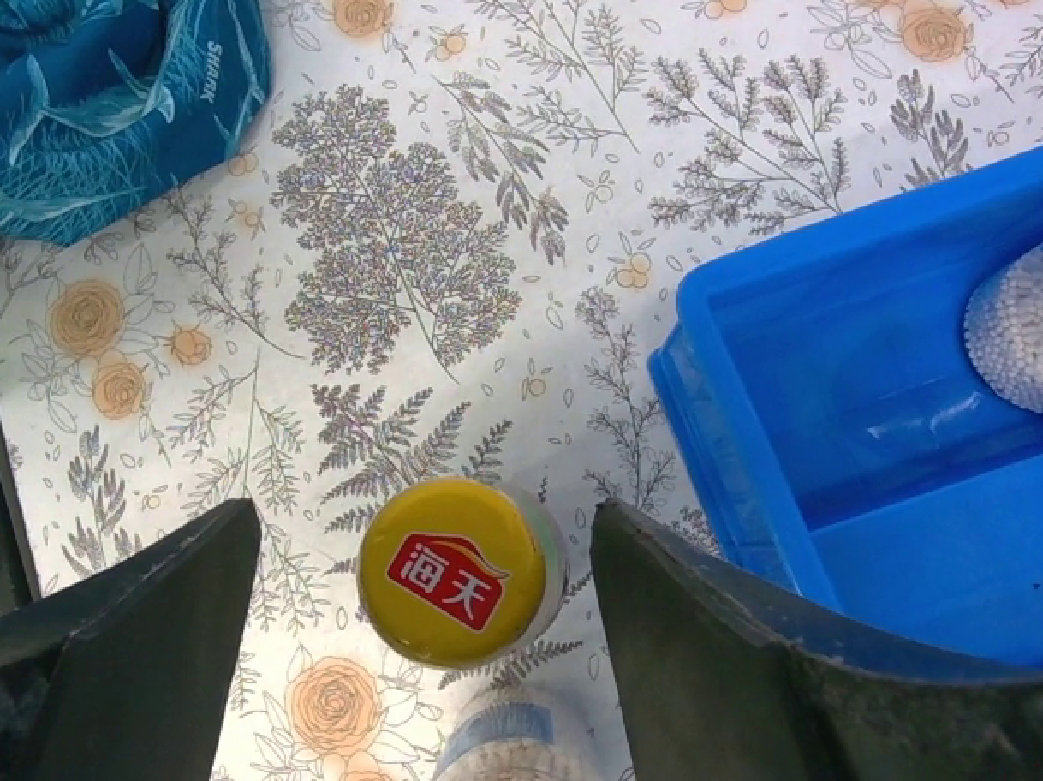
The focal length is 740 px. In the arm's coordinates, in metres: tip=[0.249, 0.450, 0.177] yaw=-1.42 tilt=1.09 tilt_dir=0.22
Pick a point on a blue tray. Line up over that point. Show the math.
Blue tray: at (934, 509)
Where the gripper would land: (421, 510)
Error right in the image: about 0.181 m
Error up in the image: about 0.011 m
Image right, in the arm's axes = (cos(yaw), sin(yaw)) = (cos(-1.42), sin(-1.42)) = (0.150, -0.989)
Image up, in the arm's axes = (-sin(yaw), cos(yaw)) = (0.989, 0.150)
Move = error right * image right + error up * image up = 0.181 * (0.150, -0.989) + 0.011 * (0.989, 0.150) = (0.038, -0.177) m
Target = tip + move = (0.249, 0.450) + (0.038, -0.177) = (0.287, 0.273) m
Distance to move = sqrt(0.038^2 + (-0.177)^2) = 0.181 m
Lined up already (within 0.02 m)? 0.181 >= 0.02, so no
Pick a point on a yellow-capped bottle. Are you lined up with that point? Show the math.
Yellow-capped bottle: at (461, 557)
Where the gripper would land: (421, 510)
Error right in the image: about 0.011 m
Error up in the image: about -0.010 m
Image right, in the arm's axes = (cos(yaw), sin(yaw)) = (cos(-1.42), sin(-1.42)) = (0.150, -0.989)
Image up, in the arm's axes = (-sin(yaw), cos(yaw)) = (0.989, 0.150)
Move = error right * image right + error up * image up = 0.011 * (0.150, -0.989) + (-0.010) * (0.989, 0.150) = (-0.008, -0.012) m
Target = tip + move = (0.249, 0.450) + (-0.008, -0.012) = (0.241, 0.438) m
Distance to move = sqrt((-0.008)^2 + (-0.012)^2) = 0.014 m
Lined up (within 0.02 m)? 0.014 < 0.02, so yes
